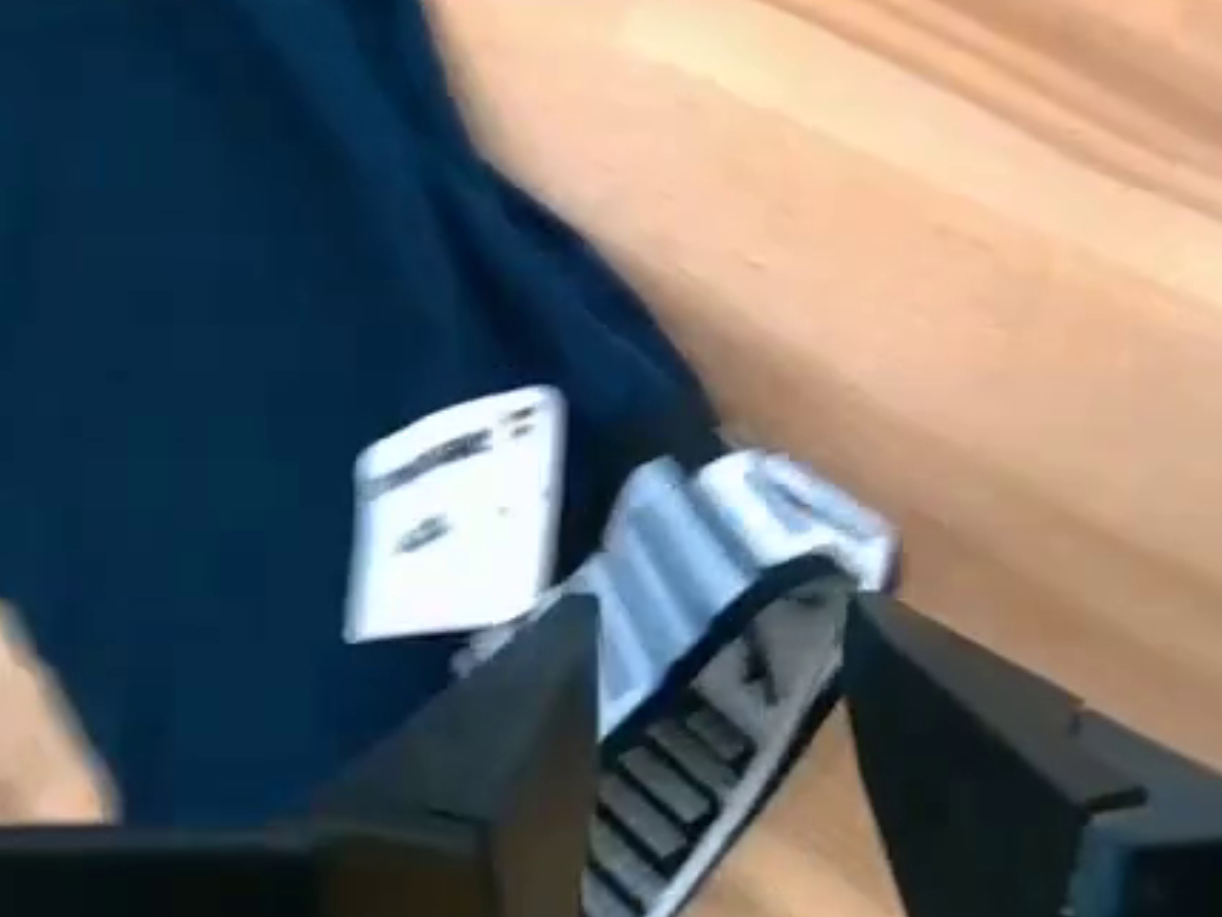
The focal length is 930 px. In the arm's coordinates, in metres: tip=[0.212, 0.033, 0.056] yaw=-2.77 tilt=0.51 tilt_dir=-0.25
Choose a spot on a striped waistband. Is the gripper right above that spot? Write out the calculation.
Striped waistband: at (702, 573)
Spot straight below the gripper: (785, 594)
Error right in the picture ~ -0.012 m
Error up in the picture ~ 0.002 m
Picture right, in the arm's axes = (cos(yaw), sin(yaw)) = (cos(-2.77), sin(-2.77)) = (-0.932, -0.363)
Picture up, in the arm's axes = (-sin(yaw), cos(yaw)) = (0.363, -0.932)
Move = error right * picture right + error up * picture up = -0.012 * (-0.932, -0.363) + 0.002 * (0.363, -0.932) = (0.012, 0.002) m
Target = tip + move = (0.212, 0.033) + (0.012, 0.002) = (0.224, 0.035) m
Distance to move = sqrt(0.012**2 + 0.002**2) = 0.012 m
Lined up (within 0.02 m)? 0.012 < 0.02, so yes
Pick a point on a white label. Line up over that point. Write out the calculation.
White label: at (454, 502)
Spot straight below the gripper: (785, 594)
Error right in the picture ~ -0.078 m
Error up in the picture ~ 0.007 m
Picture right, in the arm's axes = (cos(yaw), sin(yaw)) = (cos(-2.77), sin(-2.77)) = (-0.932, -0.363)
Picture up, in the arm's axes = (-sin(yaw), cos(yaw)) = (0.363, -0.932)
Move = error right * picture right + error up * picture up = -0.078 * (-0.932, -0.363) + 0.007 * (0.363, -0.932) = (0.075, 0.022) m
Target = tip + move = (0.212, 0.033) + (0.075, 0.022) = (0.287, 0.055) m
Distance to move = sqrt(0.075**2 + 0.022**2) = 0.078 m
Already lined up (within 0.02 m)? 0.078 >= 0.02, so no
